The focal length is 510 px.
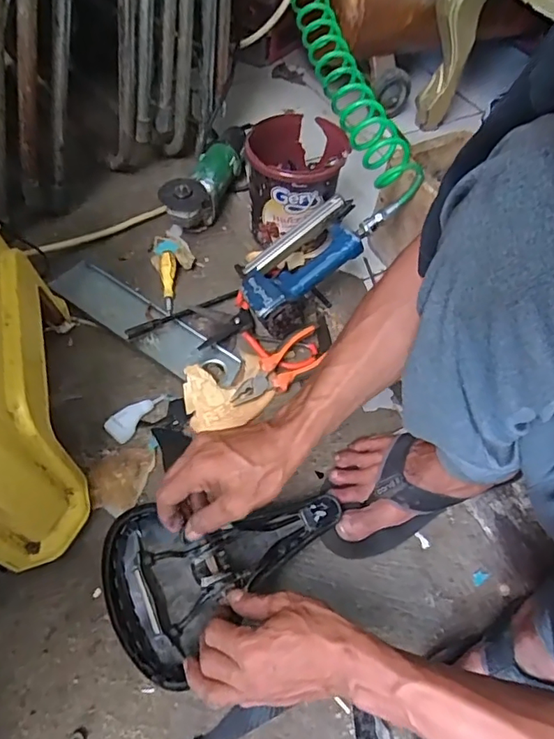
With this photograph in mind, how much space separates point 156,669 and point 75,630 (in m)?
0.10

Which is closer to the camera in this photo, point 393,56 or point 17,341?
point 17,341

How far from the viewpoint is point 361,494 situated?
0.58m

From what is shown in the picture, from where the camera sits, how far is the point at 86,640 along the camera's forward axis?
0.51 meters

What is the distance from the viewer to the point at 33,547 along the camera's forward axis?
517mm

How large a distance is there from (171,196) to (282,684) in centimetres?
63.3

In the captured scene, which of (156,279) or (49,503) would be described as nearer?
(49,503)

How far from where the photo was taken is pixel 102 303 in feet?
2.38

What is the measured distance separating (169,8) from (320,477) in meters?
0.71

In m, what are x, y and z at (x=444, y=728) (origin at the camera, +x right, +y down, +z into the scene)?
(0.116, 0.247, 0.351)

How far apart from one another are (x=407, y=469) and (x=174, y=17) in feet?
2.42

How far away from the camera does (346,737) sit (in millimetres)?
477

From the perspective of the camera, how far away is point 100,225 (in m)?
0.80

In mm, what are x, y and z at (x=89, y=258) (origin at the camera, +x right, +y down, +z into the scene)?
(-285, -169, 774)

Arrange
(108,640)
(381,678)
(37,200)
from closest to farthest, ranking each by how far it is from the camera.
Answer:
(381,678) → (108,640) → (37,200)

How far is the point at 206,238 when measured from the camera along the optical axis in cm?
83.1

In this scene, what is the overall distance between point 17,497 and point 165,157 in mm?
696

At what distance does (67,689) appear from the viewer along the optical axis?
1.586 ft

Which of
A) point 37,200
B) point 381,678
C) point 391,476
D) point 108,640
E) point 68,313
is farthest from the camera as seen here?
point 37,200

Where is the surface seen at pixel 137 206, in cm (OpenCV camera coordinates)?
(-23.0, -27.0, 84.3)

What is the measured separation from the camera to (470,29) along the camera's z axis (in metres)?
0.88

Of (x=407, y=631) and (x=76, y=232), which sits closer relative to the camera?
(x=407, y=631)

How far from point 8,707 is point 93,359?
0.39 m
